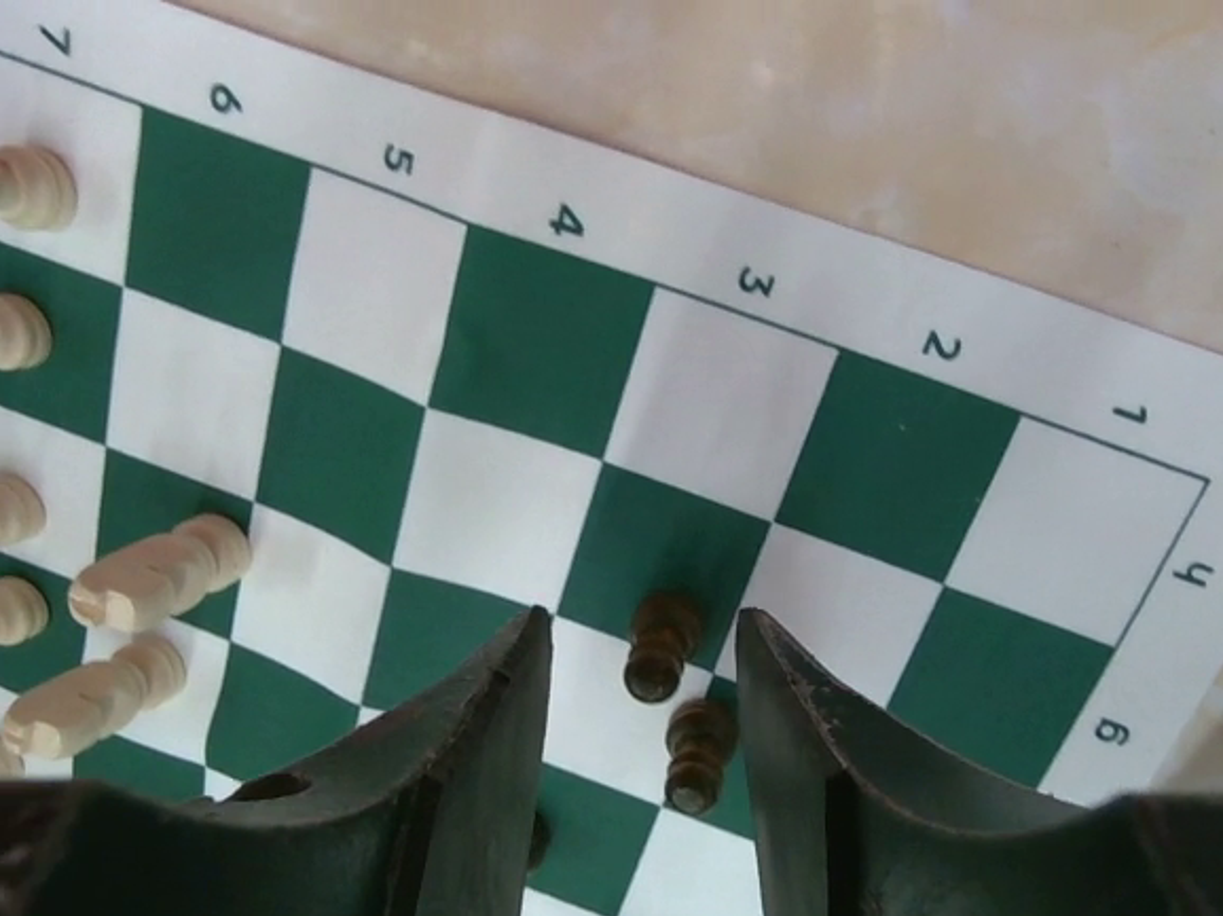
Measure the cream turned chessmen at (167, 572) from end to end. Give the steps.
Real size ~ 3.8 cm
Edges: (73, 617), (243, 537)
Apparent size = sqrt((243 - 73)**2 + (617 - 537)**2) = 188 px
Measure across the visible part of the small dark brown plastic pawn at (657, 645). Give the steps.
Real size ~ 1.2 cm
Edges: (631, 637), (690, 657)
Apparent size = sqrt((690 - 631)**2 + (657 - 637)**2) = 62 px
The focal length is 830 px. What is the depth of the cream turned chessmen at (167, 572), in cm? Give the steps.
Distance = focal length * real size / apparent size = 830 * 3.8 / 188 = 16.8 cm
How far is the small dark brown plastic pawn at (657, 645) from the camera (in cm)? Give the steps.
Distance = focal length * real size / apparent size = 830 * 1.2 / 62 = 16.1 cm
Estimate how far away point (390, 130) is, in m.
0.16
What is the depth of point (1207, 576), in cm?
16.0
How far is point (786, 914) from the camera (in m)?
0.09
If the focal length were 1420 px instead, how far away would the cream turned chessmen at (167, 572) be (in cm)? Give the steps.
Distance = focal length * real size / apparent size = 1420 * 3.8 / 188 = 28.7 cm
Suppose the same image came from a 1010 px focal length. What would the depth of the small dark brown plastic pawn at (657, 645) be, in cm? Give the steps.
Distance = focal length * real size / apparent size = 1010 * 1.2 / 62 = 19.5 cm
